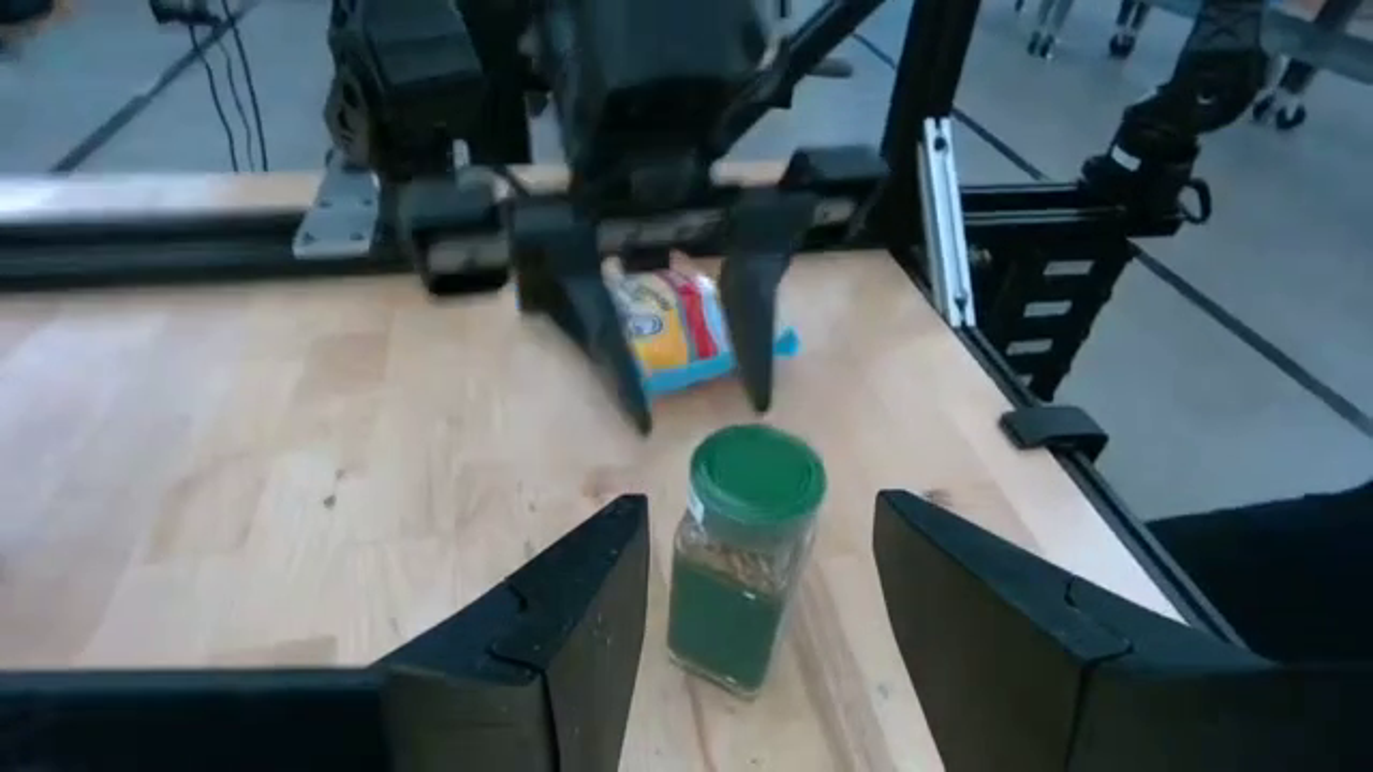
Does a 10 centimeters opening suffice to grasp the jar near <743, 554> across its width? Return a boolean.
True
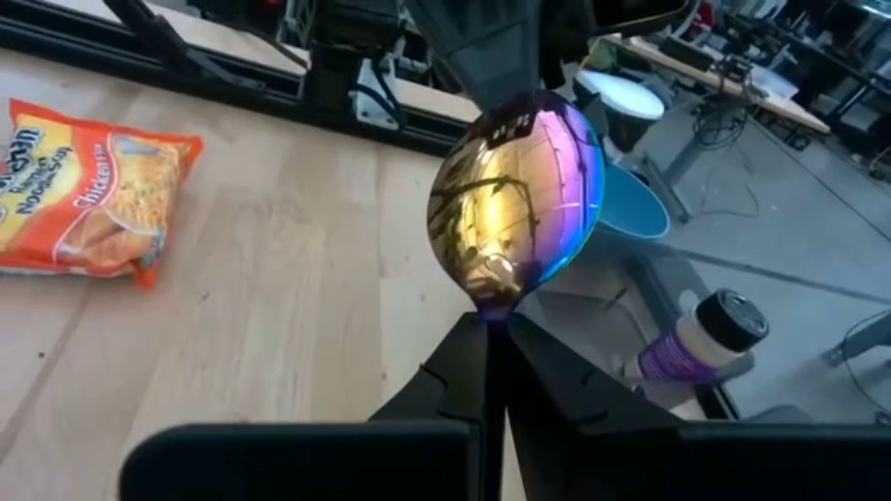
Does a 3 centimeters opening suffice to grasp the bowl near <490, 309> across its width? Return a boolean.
False
